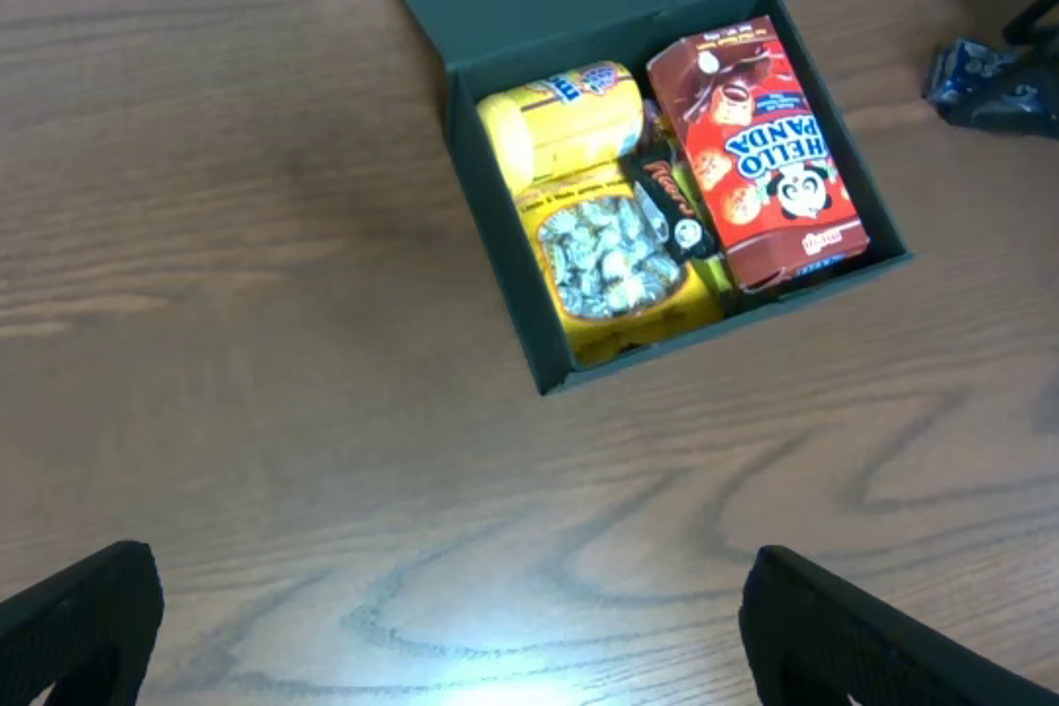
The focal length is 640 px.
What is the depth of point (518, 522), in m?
0.381
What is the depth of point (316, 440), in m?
0.387
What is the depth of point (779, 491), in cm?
38.9
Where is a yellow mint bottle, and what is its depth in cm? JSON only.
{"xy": [561, 120], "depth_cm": 35.3}
